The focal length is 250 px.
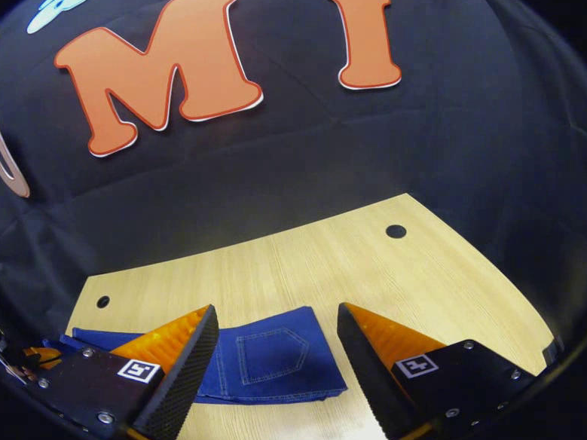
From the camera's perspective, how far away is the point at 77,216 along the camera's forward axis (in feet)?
1.311

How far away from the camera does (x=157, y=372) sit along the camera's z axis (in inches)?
2.51

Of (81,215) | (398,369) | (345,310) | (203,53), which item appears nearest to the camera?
(398,369)

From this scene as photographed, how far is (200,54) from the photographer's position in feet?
0.893

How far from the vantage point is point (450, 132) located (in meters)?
0.538

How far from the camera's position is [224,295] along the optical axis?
1.578 ft

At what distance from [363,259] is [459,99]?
554mm

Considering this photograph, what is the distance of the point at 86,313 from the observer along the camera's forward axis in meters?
0.433

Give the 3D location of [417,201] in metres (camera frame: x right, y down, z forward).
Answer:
(0.376, -0.058, 0.660)

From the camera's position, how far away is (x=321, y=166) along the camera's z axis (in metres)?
0.513

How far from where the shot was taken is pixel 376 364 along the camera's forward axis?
8.3 cm

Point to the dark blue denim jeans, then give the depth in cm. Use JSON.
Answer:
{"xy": [269, 360], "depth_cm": 32.9}

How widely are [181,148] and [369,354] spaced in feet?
1.423

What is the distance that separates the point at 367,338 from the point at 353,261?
42.3 cm

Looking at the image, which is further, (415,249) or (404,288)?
(415,249)

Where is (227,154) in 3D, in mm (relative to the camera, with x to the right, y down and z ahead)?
(-123, -139, 424)

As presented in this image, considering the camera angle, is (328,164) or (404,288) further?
(328,164)

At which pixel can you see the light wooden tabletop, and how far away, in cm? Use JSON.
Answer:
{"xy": [329, 270], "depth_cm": 50.2}

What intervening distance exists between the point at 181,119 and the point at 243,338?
0.448 m
